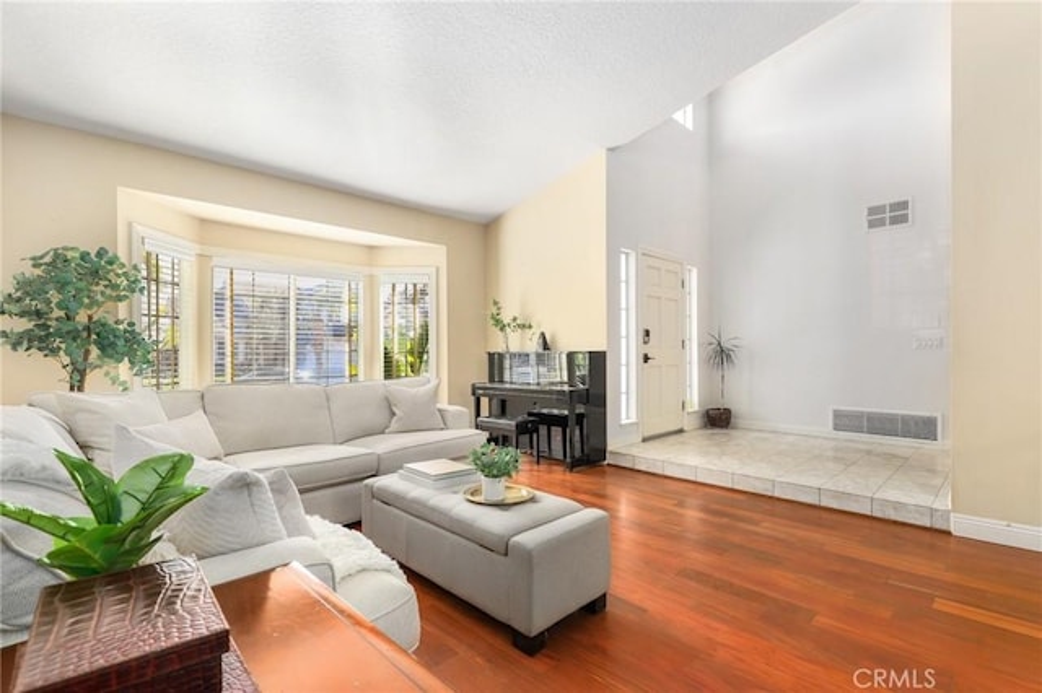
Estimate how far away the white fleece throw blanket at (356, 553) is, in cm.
153.4
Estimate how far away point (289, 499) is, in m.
1.440
